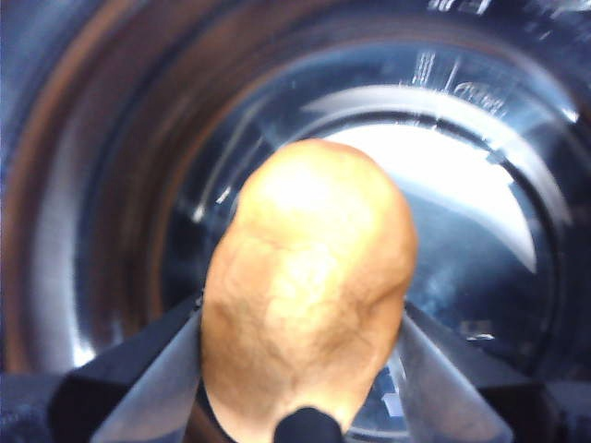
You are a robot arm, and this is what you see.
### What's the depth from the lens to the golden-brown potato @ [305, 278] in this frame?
The camera is 8.3 cm from the golden-brown potato @ [305, 278].

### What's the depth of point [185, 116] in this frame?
The camera is 14.6 cm from point [185, 116].

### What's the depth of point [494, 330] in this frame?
The camera is 17.3 cm from point [494, 330].

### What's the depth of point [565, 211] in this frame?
The camera is 16.2 cm from point [565, 211].

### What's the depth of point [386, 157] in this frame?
The camera is 17.9 cm from point [386, 157].

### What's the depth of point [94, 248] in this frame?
The camera is 14.0 cm from point [94, 248].

